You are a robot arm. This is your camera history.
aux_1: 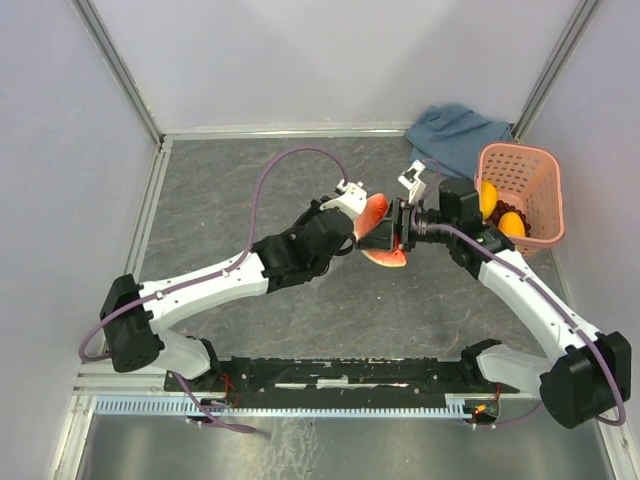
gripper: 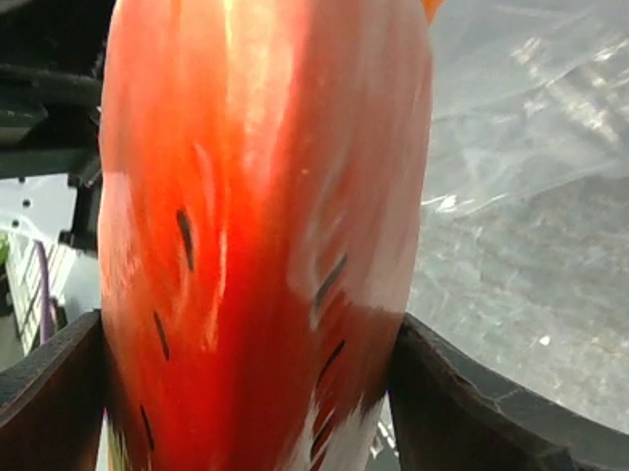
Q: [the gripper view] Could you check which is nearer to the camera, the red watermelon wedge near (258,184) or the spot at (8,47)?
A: red watermelon wedge near (258,184)
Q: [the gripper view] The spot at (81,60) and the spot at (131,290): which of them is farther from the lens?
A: spot at (81,60)
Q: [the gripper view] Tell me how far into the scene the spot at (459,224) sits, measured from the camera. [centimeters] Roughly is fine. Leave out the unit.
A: 39
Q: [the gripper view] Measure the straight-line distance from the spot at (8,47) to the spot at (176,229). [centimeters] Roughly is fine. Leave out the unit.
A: 8
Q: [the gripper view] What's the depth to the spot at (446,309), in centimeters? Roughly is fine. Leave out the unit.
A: 39
